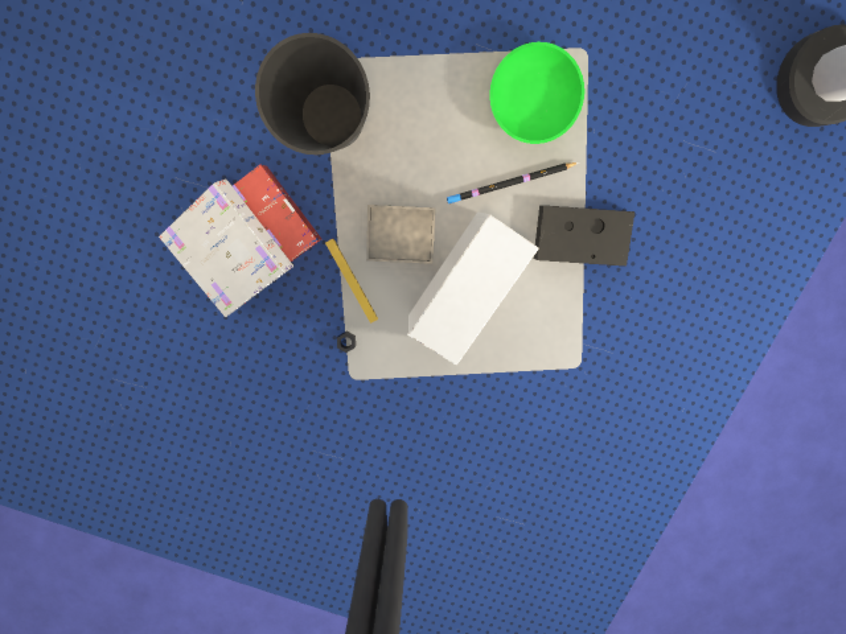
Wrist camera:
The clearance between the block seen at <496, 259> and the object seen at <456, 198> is 1.6 centimetres.
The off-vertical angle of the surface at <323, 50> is 8 degrees.
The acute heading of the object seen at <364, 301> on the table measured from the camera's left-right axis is 62 degrees.
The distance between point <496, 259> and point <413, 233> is 11.3 centimetres.
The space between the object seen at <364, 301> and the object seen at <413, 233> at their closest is 2.0 centimetres.
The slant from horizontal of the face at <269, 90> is 82 degrees.
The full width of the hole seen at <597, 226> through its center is 1.6 centimetres.
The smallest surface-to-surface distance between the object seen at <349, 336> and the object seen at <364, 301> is 2.3 centimetres.
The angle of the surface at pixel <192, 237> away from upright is 69 degrees.
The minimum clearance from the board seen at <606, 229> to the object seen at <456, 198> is 2.7 centimetres.
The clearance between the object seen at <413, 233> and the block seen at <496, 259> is 1.0 centimetres.
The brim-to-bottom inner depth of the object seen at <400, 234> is 0.9 centimetres.
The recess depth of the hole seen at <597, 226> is 0.6 centimetres.
